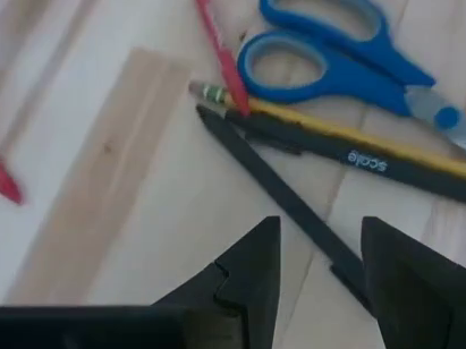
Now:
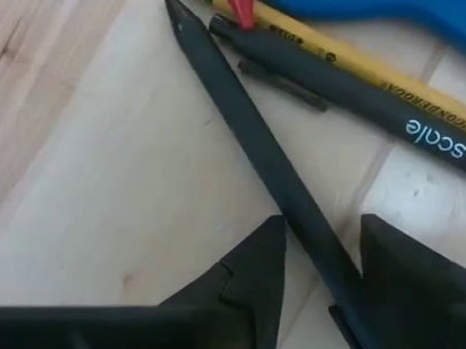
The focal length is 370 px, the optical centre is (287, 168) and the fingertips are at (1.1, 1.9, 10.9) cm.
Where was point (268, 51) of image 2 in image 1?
[261, 125]
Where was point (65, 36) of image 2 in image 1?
[138, 137]
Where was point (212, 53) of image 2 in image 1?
[229, 132]
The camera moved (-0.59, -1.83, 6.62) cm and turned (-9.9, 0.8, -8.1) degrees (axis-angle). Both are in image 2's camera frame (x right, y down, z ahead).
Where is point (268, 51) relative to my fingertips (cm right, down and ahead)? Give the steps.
In image 1: (261, 125)
Lens distortion: small
Corrected for the turn = (261, 125) rotated by (9.9, -0.8, 8.1) degrees = (266, 55)
Disparity in y = 55 - 51 = 4 px, too small to triangulate
Depth by eye ≈ 9.6 cm
Right of the camera = (x - centre x) × depth / focal length = (268 - 287) × 9.6 / 370 = -0.5 cm
Down from the camera = (y - centre y) × depth / focal length = (51 - 168) × 9.6 / 370 = -3.0 cm
Offset = (right, down, depth) - fingertips = (-0.5, -3.0, 9.6) - (1.1, 1.9, 10.9) = (-1.6, -4.9, -1.3) cm
Between the fingers? no
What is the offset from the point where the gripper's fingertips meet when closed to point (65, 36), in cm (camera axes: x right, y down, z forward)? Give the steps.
In image 1: (138, 137)
Lens distortion: small
Corrected for the turn = (138, 137) rotated by (9.9, -0.8, 8.1) degrees = (137, 49)
Disparity in x = 137 - 65 = 72 px
Pixels from centre = 137 - 287 = -150 px
Depth = (focal length × move right - pixels from centre × move ahead) / disparity = (370 × (-0.59) - (-150) × 6.62) / 72 = (-218.3 - (-993)) / 72 = 774.7 / 72 = 10.8 cm
Right of the camera = (x - centre x) × depth / focal length = (65 - 287) × 10.8 / 370 = -6.5 cm
Down from the camera = (y - centre y) × depth / focal length = (36 - 168) × 10.8 / 370 = -3.9 cm
Offset = (right, down, depth) - fingertips = (-6.5, -3.9, 10.8) - (1.1, 1.9, 10.9) = (-7.6, -5.8, -0.1) cm
Between the fingers? no
